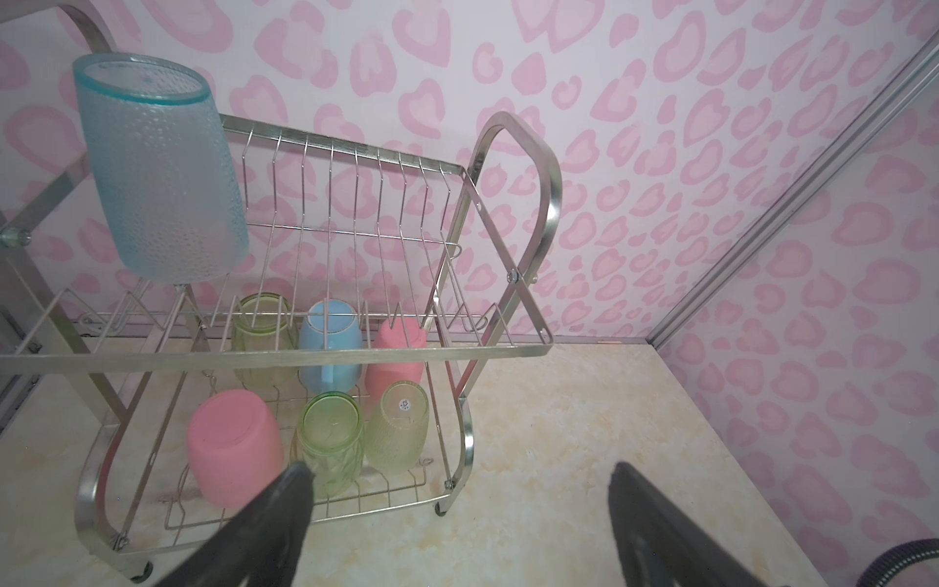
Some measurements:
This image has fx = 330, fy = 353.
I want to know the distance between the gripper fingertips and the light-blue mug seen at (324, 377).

332 mm

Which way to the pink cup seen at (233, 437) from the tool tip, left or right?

left

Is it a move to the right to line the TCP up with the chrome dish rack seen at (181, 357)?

no

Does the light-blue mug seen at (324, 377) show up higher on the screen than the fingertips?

yes

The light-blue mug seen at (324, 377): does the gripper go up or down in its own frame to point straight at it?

down

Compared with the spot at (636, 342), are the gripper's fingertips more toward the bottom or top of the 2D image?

bottom

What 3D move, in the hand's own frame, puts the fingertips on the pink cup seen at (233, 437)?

left: 190 mm, down: 142 mm, forward: 142 mm

